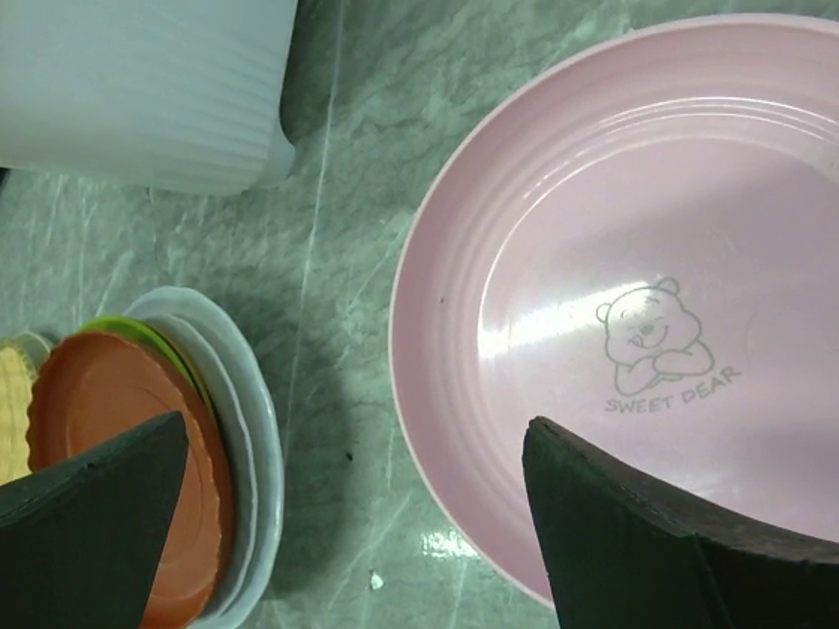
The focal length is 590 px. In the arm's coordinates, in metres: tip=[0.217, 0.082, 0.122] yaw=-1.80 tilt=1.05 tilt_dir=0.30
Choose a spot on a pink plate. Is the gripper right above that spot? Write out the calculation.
Pink plate: pixel (618, 273)
Going straight down, the gripper lands at: (556, 396)
Offset right in the picture ≈ 0.024 m
Offset up in the picture ≈ 0.048 m
Picture right, in the arm's axes = (cos(yaw), sin(yaw)) = (cos(-1.80), sin(-1.80)) = (-0.227, -0.974)
Picture up, in the arm's axes = (-sin(yaw), cos(yaw)) = (0.974, -0.227)
Move = offset right * picture right + offset up * picture up = 0.024 * (-0.227, -0.974) + 0.048 * (0.974, -0.227) = (0.041, -0.034) m
Goal = tip + move = (0.217, 0.082) + (0.041, -0.034) = (0.258, 0.048) m
Length of the move = sqrt(0.041^2 + (-0.034)^2) = 0.053 m
Lined up (within 0.02 m)? 0.053 >= 0.02, so no
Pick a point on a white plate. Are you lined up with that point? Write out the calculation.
White plate: pixel (185, 303)
Going straight down, the gripper lands at: (556, 396)
Offset right in the picture ≈ -0.201 m
Offset up in the picture ≈ 0.042 m
Picture right, in the arm's axes = (cos(yaw), sin(yaw)) = (cos(-1.80), sin(-1.80)) = (-0.227, -0.974)
Picture up, in the arm's axes = (-sin(yaw), cos(yaw)) = (0.974, -0.227)
Move = offset right * picture right + offset up * picture up = -0.201 * (-0.227, -0.974) + 0.042 * (0.974, -0.227) = (0.087, 0.186) m
Goal = tip + move = (0.217, 0.082) + (0.087, 0.186) = (0.304, 0.268) m
Length of the move = sqrt(0.087^2 + 0.186^2) = 0.205 m
Lined up (within 0.02 m)? 0.205 >= 0.02, so no
